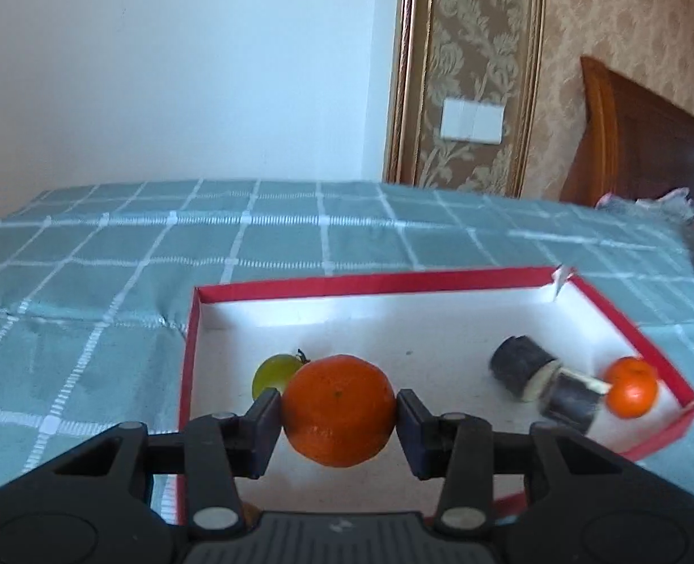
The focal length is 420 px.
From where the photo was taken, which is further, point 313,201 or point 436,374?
point 313,201

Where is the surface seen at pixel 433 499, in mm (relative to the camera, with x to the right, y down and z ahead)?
(42, 105, 182)

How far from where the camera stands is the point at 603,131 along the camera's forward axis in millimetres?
957

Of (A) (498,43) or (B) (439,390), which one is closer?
(B) (439,390)

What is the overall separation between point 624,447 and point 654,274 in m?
0.37

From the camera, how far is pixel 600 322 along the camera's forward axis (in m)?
0.31

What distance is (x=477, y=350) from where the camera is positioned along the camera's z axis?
0.951 feet

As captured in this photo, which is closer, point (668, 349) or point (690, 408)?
point (690, 408)

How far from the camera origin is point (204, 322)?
0.28 meters

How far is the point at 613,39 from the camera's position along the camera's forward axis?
979 mm

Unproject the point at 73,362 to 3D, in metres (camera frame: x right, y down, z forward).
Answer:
(-0.186, 0.053, 0.241)

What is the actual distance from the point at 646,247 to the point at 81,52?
1.05 m

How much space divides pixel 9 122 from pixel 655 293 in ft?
3.59

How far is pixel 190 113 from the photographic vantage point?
736 mm

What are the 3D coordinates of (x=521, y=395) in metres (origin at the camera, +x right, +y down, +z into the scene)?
(0.106, 0.068, 0.234)

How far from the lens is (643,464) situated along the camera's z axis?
7.81 inches

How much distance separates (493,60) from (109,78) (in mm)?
804

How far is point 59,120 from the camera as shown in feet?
2.08

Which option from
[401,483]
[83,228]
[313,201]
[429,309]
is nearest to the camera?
[401,483]

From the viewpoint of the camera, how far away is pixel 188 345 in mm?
226

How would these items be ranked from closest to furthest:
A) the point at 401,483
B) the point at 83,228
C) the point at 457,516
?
the point at 457,516
the point at 401,483
the point at 83,228

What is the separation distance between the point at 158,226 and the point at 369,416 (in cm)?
40.1

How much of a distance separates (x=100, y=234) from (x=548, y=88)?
1099 millimetres
